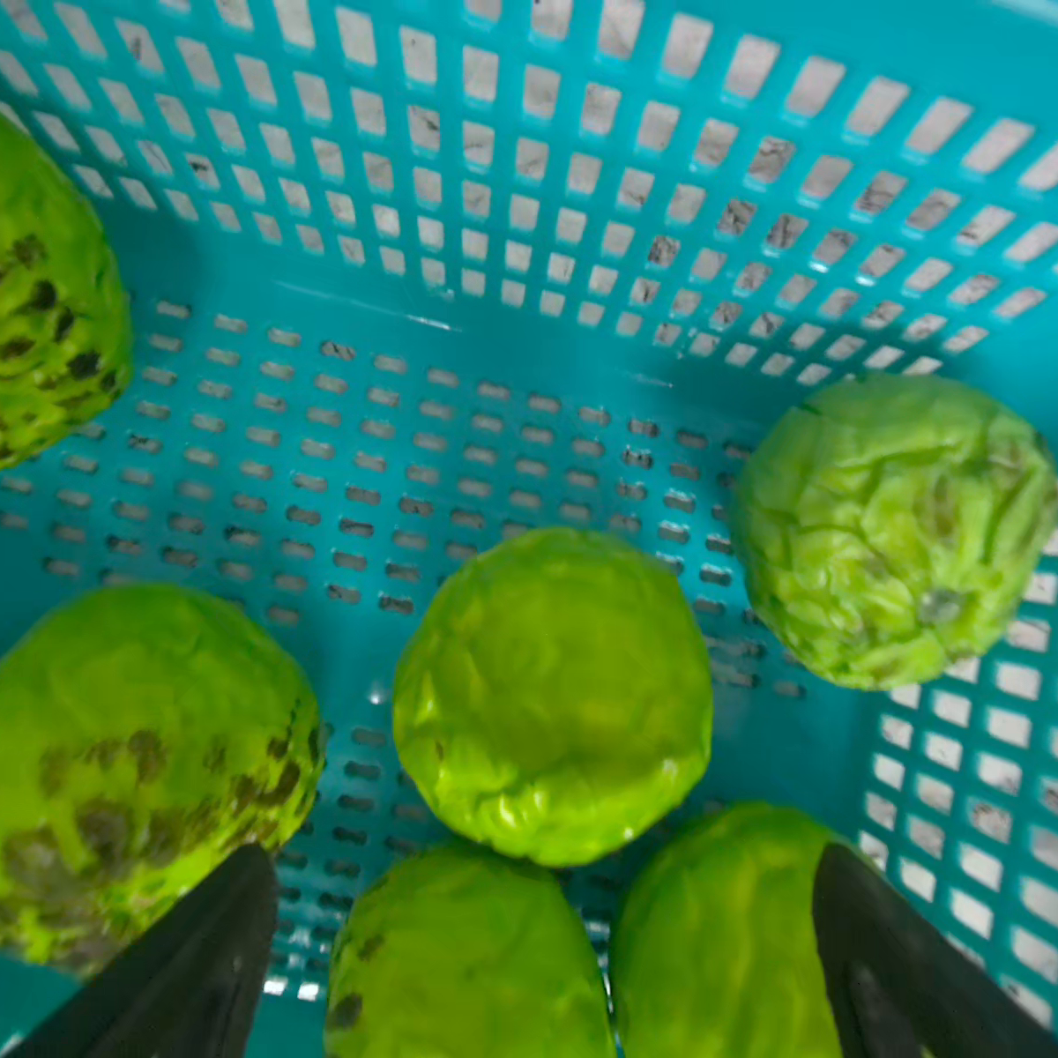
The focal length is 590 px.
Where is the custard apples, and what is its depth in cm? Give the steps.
Position in the image: (552, 696)
Edges: (406, 774), (698, 627)
Apparent size = sqrt((698 - 406)**2 + (774 - 627)**2) = 327 px
Real size ~ 7.0 cm
Distance = focal length * real size / apparent size = 590 * 7.0 / 327 = 12.6 cm
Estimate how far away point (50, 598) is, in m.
0.161
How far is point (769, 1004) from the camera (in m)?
0.116
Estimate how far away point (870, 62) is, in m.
0.087
